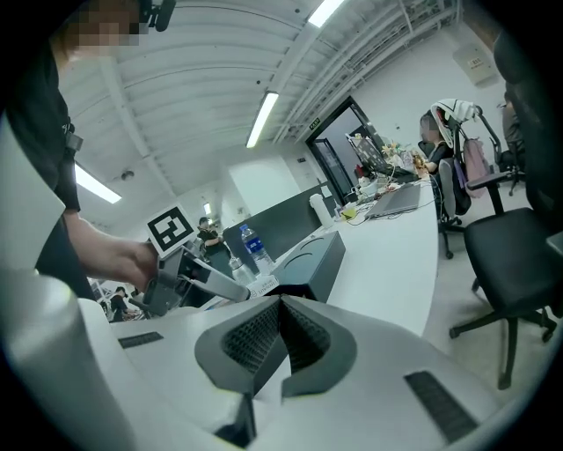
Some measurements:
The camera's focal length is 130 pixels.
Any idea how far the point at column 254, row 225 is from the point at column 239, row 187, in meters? About 2.28 metres
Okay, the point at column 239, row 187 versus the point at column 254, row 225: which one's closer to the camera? The point at column 254, row 225
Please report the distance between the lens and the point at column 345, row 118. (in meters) About 2.68 metres
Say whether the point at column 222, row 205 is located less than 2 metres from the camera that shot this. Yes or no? No
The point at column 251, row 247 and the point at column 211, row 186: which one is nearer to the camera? The point at column 251, row 247
